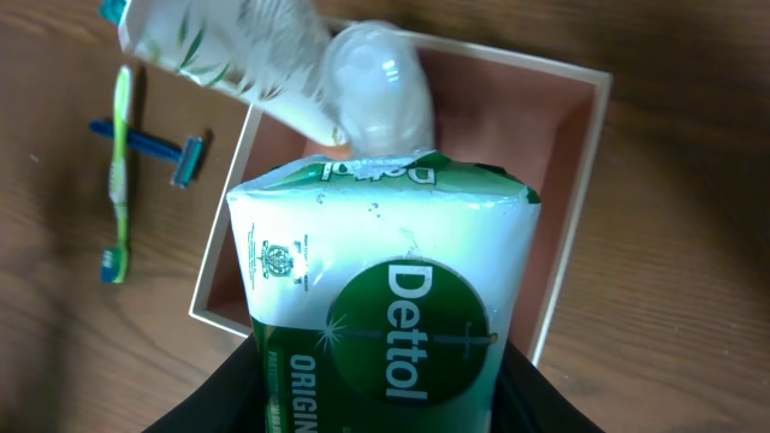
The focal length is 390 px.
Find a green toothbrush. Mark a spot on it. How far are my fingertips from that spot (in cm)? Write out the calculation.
Where the fingertips would meet: pixel (380, 358), depth ≈ 9.5 cm
Green toothbrush: pixel (116, 254), depth ≈ 32.6 cm
Forward = object depth - fingertip depth = 32.6 - 9.5 = 23.1 cm
Right of the fingertips ≈ -22.3 cm
Down from the fingertips ≈ -0.2 cm
Total distance = sqrt(forward^2 + right^2 + down^2) = sqrt(23.1^2 + (-22.3)^2 + (-0.2)^2) = 32.1 cm
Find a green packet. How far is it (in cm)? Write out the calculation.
Location: (383, 241)
Edges: (246, 292), (516, 292)
Size in the image = 516 - 246 = 270 px
Physical size ≈ 4.9 cm
Depth = focal length * physical size / size in the image = 390 * 4.9 / 270 = 7.1 cm
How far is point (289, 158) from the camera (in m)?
0.293
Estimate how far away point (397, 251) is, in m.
0.066
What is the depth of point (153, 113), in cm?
34.4
